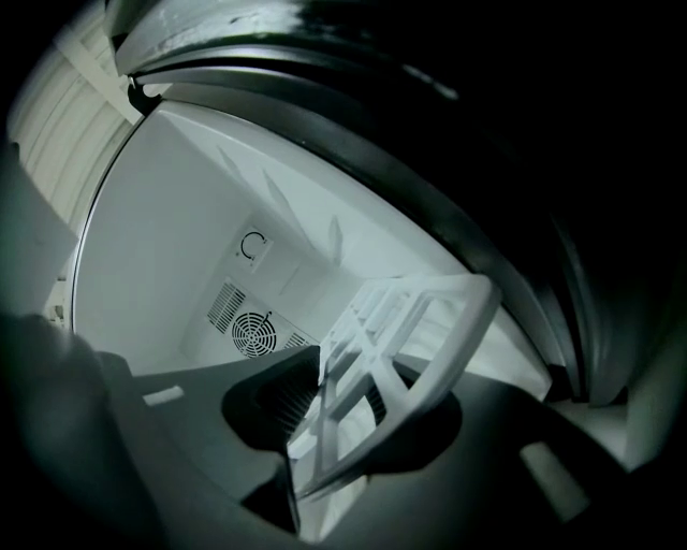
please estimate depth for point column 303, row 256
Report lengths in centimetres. 25.9 cm.
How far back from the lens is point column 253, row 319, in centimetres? Roughly 24.7 cm.
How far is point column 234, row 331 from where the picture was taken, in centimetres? Estimated at 24.4 cm.
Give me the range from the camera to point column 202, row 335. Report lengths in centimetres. It's 24.0 cm away.
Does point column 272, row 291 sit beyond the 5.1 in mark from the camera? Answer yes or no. yes
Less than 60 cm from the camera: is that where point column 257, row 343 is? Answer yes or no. yes
